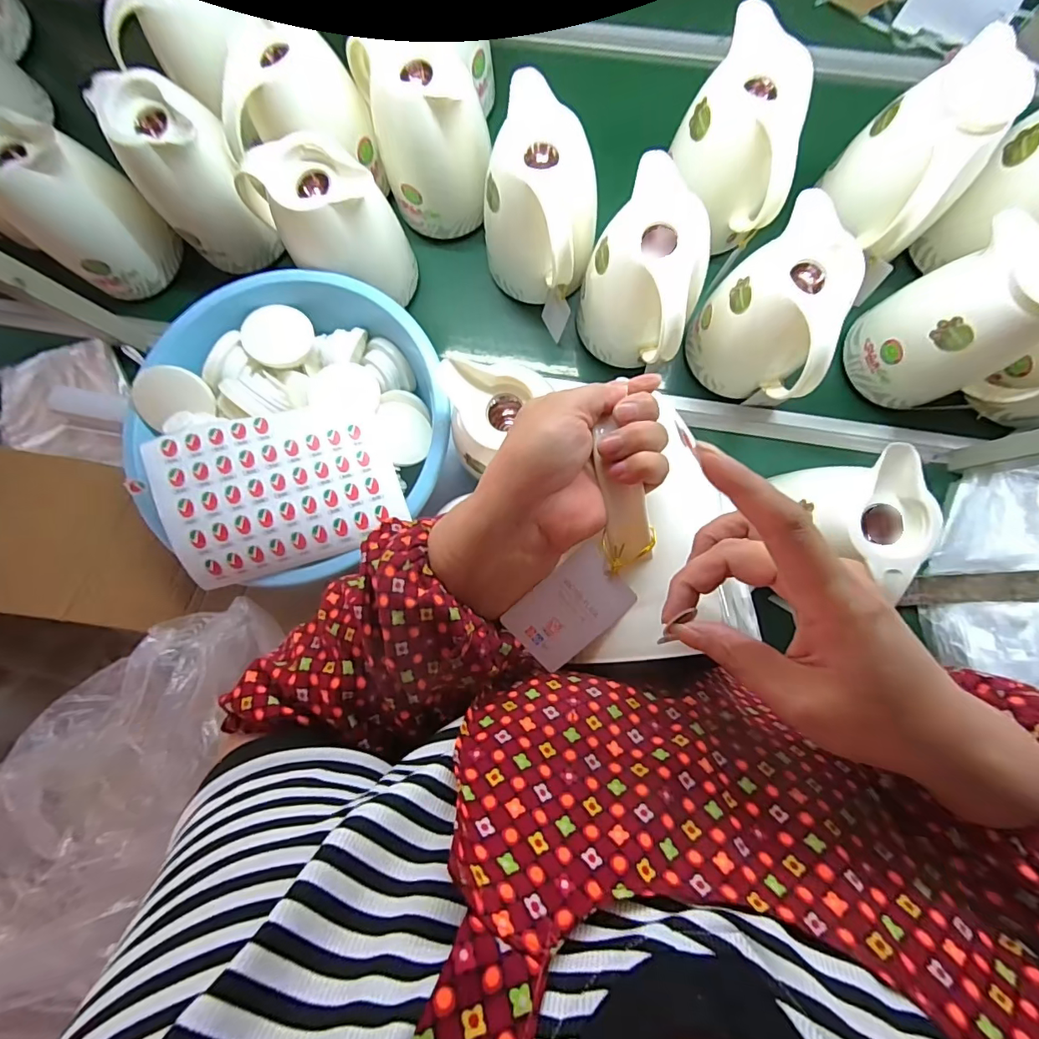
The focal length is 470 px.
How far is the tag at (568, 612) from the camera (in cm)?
28.0
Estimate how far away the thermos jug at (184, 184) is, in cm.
60.0
